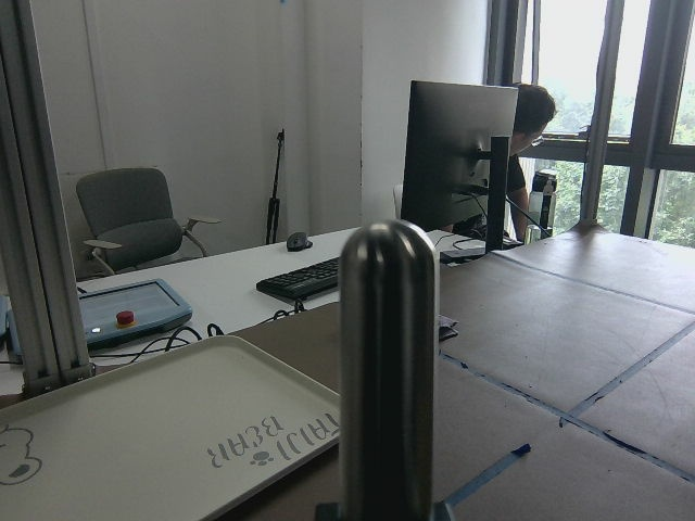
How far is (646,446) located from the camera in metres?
0.473

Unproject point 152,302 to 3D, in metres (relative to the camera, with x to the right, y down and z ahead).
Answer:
(-0.396, 0.079, 1.025)

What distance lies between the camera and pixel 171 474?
0.436 m

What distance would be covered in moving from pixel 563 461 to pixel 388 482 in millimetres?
425

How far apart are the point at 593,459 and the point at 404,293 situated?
1.477 feet

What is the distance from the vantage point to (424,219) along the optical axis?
1.100m

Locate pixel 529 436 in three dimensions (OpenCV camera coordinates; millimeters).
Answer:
(175, 168, 488)

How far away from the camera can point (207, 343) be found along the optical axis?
0.661 meters

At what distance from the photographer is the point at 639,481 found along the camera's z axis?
42.8cm

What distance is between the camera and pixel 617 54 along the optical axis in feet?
3.837

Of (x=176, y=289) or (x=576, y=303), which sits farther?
(x=176, y=289)

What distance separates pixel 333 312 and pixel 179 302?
39.9 cm

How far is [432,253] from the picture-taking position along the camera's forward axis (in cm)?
10.3

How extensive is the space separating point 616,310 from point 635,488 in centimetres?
41.9

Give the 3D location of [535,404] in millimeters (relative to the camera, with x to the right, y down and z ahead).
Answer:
(201, 151, 541)

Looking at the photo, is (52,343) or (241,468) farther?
(52,343)

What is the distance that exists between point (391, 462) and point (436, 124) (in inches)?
40.54

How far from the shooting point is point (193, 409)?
1.741ft

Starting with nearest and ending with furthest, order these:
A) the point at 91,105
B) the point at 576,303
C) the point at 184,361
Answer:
the point at 184,361 < the point at 576,303 < the point at 91,105

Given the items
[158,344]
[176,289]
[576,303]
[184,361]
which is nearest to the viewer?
[184,361]

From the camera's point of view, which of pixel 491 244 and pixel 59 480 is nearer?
pixel 59 480

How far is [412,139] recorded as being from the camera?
100.5cm

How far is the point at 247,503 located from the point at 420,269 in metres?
0.377
